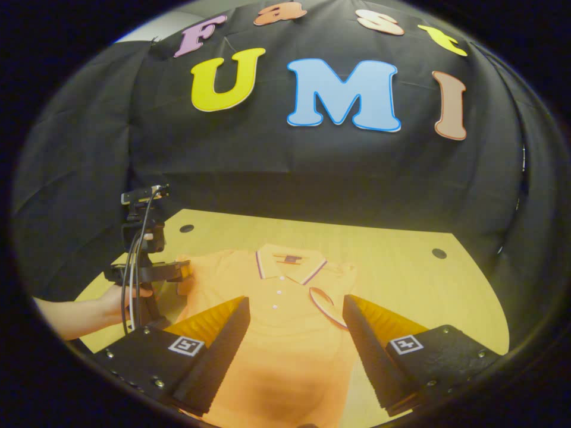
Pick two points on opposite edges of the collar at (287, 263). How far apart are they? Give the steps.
Real size ≈ 15.0 cm
Opposite edges: (256, 260), (321, 268)
Size in pixels = √((321 - 256)² + (268 - 260)²) = 65 px
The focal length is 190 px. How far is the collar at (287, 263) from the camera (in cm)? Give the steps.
Depth = focal length · real size / size in pixels = 190 · 15.0 / 65 = 43.8 cm
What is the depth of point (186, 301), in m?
0.300
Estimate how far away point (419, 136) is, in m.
0.446
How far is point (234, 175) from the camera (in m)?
0.602
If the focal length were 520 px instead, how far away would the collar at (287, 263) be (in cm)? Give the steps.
Depth = focal length · real size / size in pixels = 520 · 15.0 / 65 = 120.0 cm
